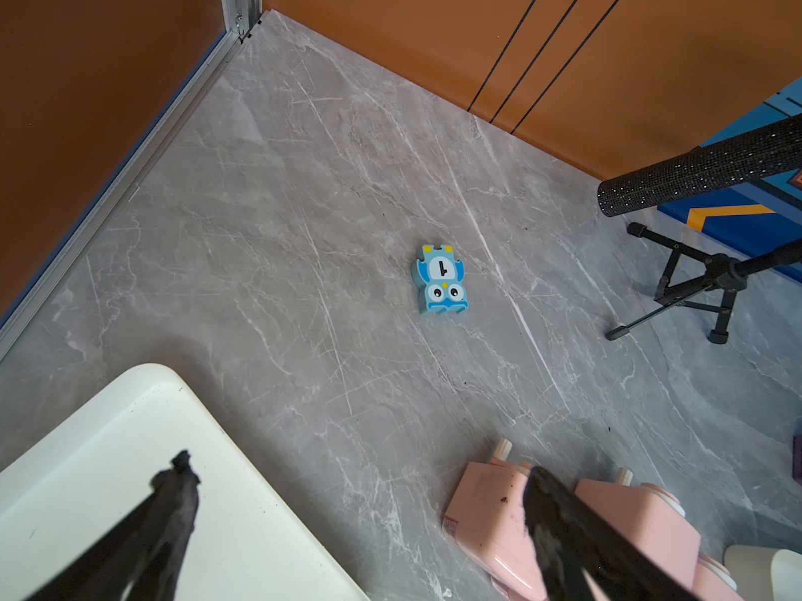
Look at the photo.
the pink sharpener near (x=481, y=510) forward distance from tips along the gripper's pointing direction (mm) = 96
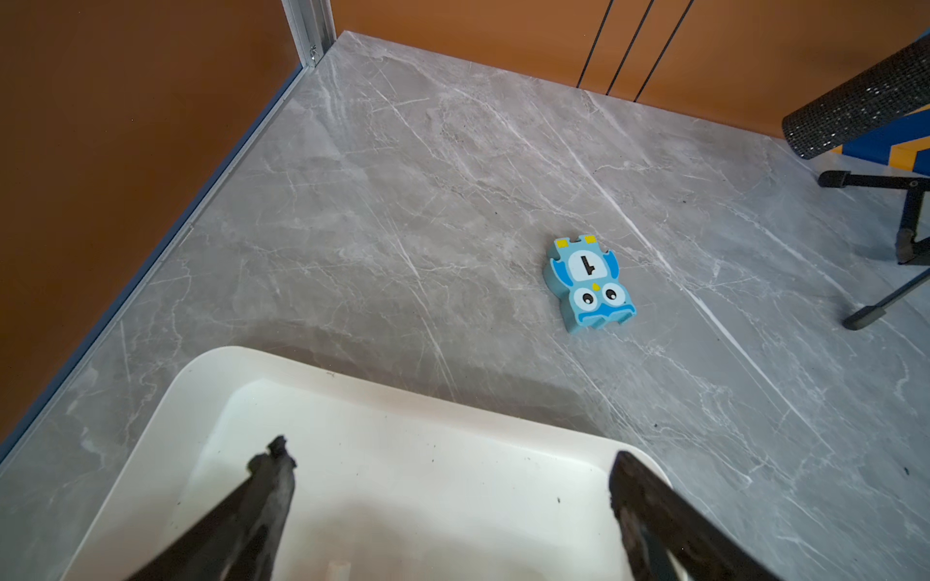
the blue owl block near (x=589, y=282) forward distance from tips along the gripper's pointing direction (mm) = 158
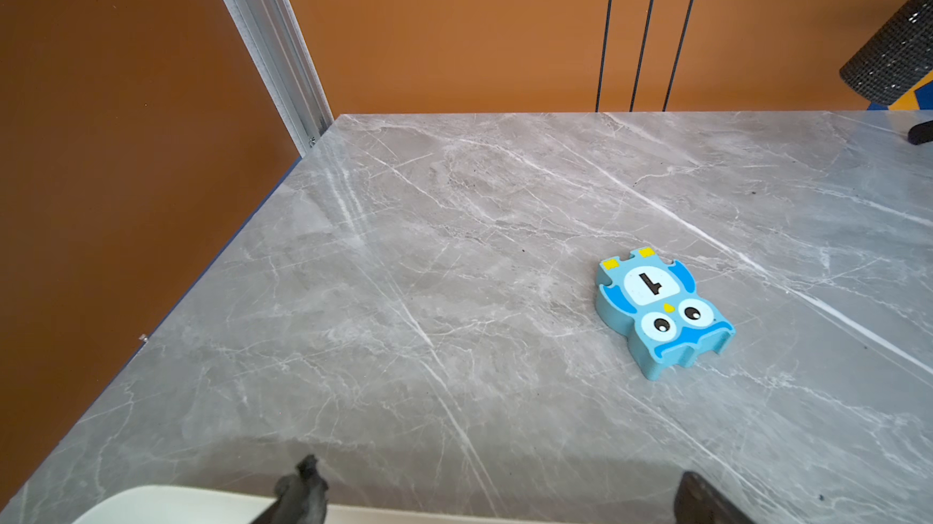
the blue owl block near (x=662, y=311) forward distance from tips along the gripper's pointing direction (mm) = 106
